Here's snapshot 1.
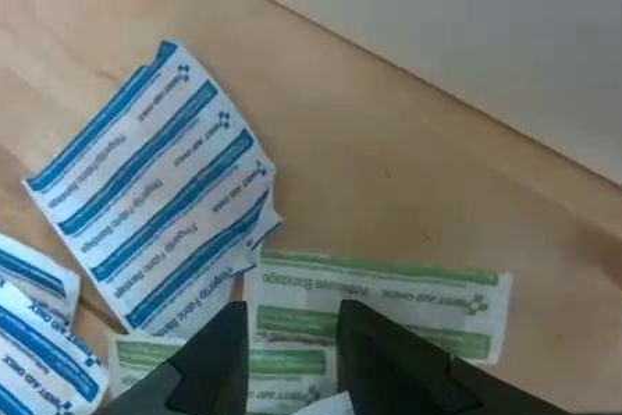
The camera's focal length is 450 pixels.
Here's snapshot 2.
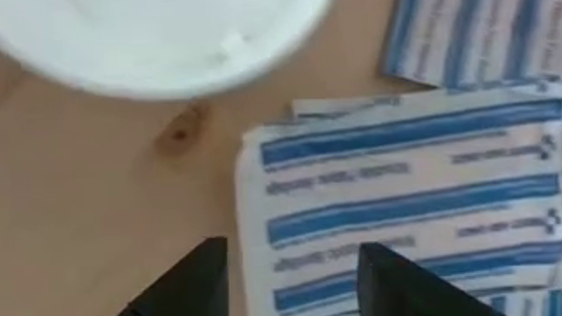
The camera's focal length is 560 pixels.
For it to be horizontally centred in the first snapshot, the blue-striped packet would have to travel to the right.
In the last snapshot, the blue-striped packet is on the right.
